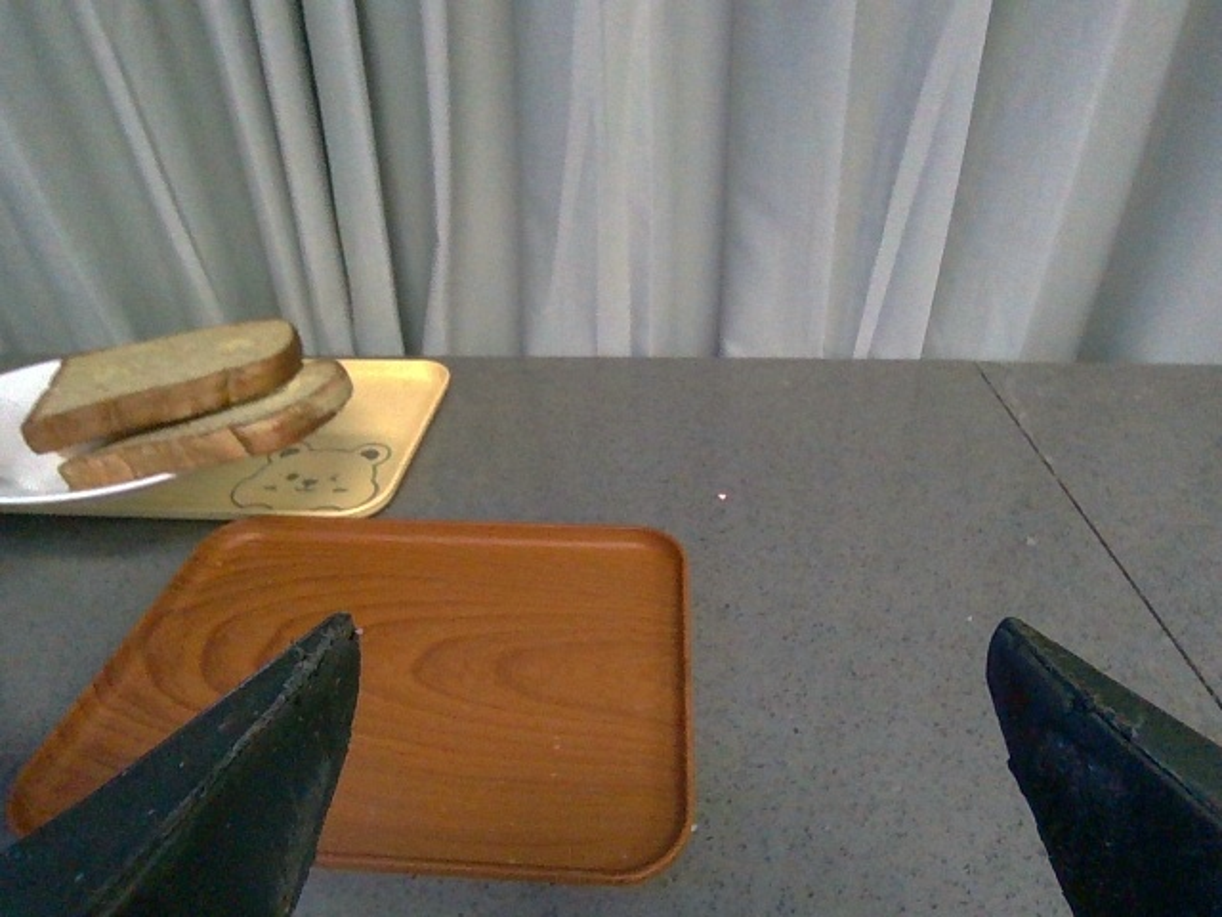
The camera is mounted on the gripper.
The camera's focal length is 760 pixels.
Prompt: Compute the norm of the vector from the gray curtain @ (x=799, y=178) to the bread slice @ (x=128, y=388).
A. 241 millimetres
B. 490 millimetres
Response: B. 490 millimetres

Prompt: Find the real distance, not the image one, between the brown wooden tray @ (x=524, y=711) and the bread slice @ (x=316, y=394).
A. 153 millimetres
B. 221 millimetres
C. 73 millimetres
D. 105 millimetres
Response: B. 221 millimetres

